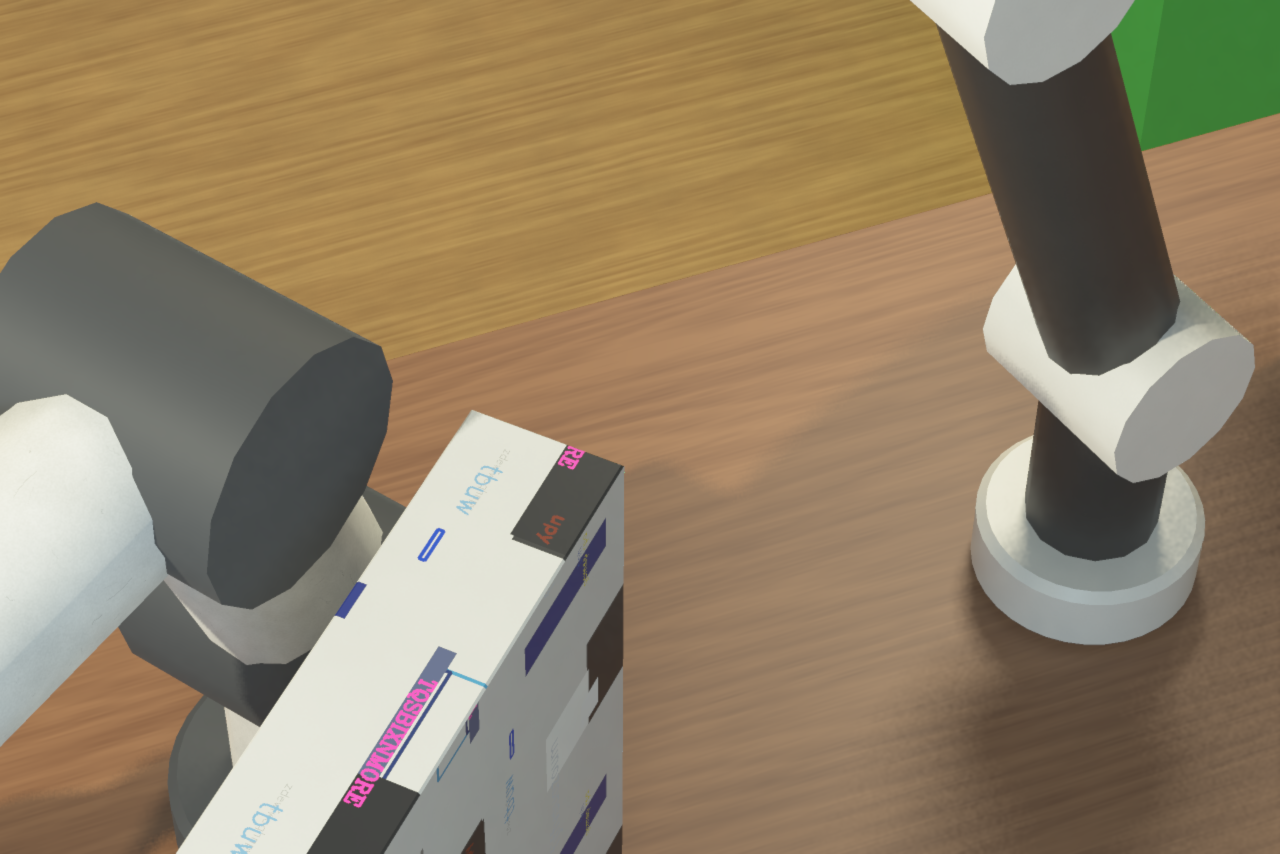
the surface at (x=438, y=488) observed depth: 1.1 m
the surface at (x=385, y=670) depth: 1.1 m
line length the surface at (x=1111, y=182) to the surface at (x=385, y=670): 0.3 m
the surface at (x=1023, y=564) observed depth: 1.4 m
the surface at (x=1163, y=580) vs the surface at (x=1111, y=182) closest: the surface at (x=1111, y=182)
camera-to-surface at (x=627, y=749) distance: 1.4 m
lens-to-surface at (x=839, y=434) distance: 1.5 m
